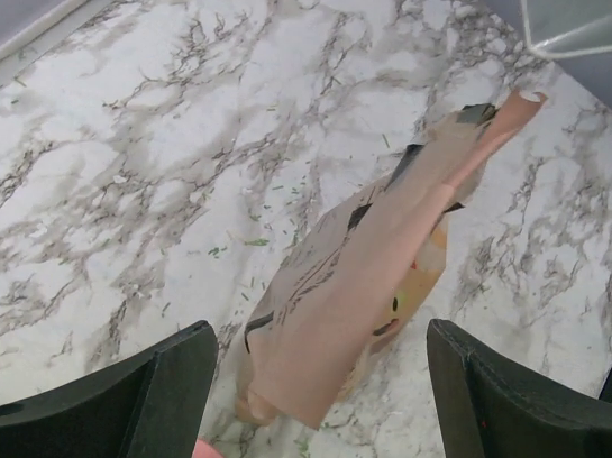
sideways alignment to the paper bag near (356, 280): right: 1.3 cm
